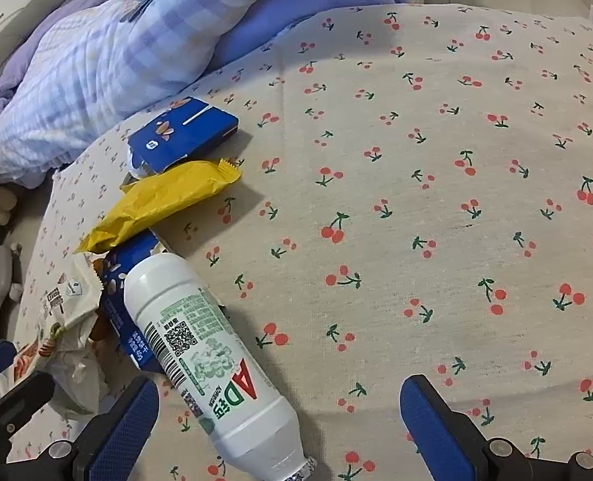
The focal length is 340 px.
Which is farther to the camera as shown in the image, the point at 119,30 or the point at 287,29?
the point at 119,30

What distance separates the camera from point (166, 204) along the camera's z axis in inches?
7.65

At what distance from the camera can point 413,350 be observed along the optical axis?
13.8 cm

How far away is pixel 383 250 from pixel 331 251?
27mm

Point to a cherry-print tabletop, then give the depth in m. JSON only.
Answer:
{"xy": [469, 168], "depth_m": 0.170}

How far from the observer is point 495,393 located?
11.5 centimetres

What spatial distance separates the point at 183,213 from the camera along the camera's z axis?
23.2 centimetres

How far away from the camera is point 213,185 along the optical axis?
0.645 ft

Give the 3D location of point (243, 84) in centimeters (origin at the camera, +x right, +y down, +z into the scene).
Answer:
(-4.6, -14.4, 28.2)

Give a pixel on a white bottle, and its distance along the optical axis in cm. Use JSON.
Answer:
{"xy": [208, 358], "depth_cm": 12.1}

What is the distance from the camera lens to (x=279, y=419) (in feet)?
0.379

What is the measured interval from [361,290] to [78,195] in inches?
13.44

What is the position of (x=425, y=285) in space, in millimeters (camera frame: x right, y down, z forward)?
(61, 20, 150)

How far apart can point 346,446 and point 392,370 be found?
0.132 feet

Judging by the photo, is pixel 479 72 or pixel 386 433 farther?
pixel 479 72

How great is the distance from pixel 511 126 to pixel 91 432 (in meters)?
0.250

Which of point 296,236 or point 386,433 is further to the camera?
point 296,236

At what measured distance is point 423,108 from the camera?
0.200 m

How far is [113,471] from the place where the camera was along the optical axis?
6.2 centimetres
